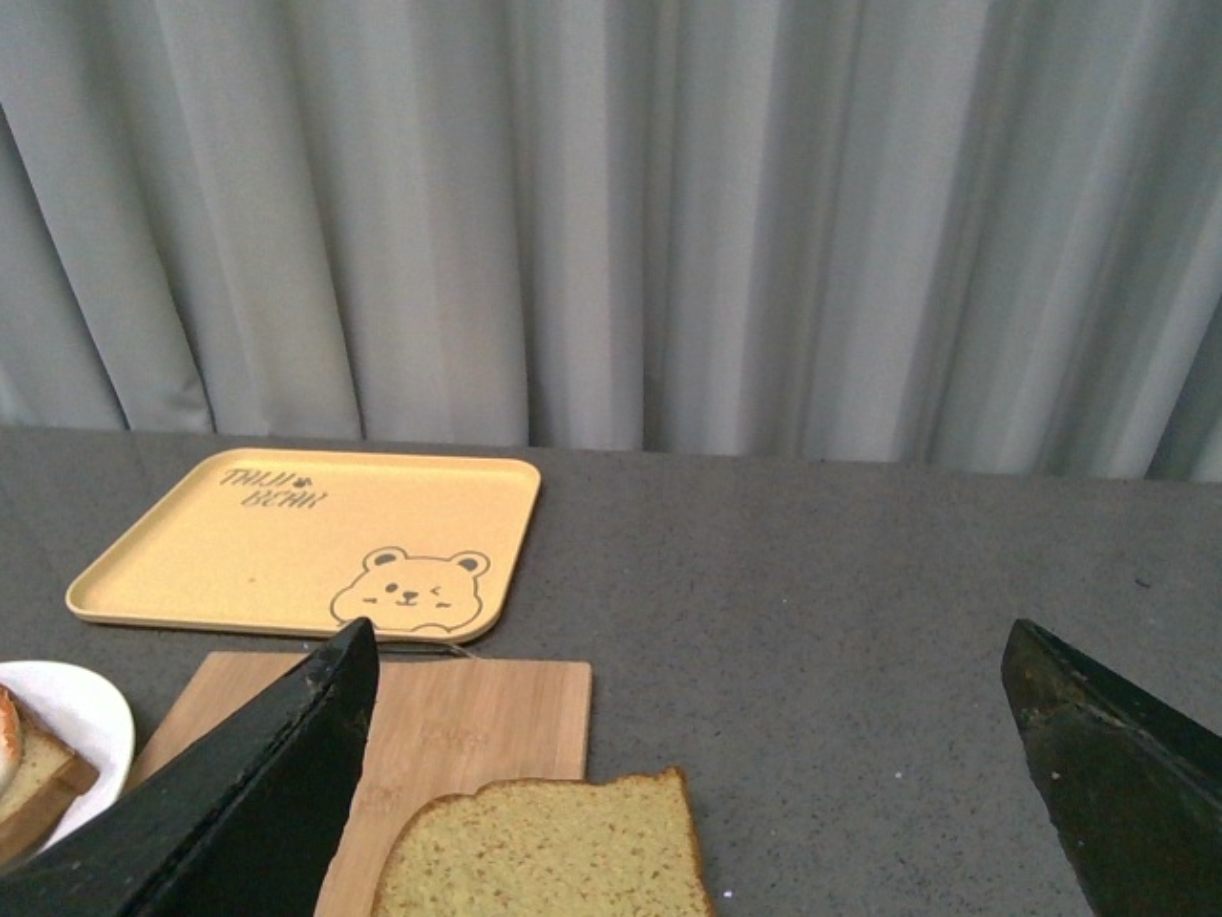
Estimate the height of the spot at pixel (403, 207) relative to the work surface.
~22.2 centimeters.
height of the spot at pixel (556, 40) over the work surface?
~34.1 centimeters.
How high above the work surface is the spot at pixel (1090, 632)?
~0.0 centimeters.
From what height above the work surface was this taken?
~35.0 centimeters.
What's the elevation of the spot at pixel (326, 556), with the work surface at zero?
~0.0 centimeters.
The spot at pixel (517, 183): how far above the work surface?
~23.5 centimeters.
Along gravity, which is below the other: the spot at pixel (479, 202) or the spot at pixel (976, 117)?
The spot at pixel (479, 202).
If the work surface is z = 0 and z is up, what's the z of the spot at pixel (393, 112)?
~29.4 centimeters.
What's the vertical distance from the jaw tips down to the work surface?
~28.0 centimeters.
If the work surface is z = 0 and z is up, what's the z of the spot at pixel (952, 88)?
~31.1 centimeters.
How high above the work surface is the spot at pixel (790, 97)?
~30.3 centimeters.
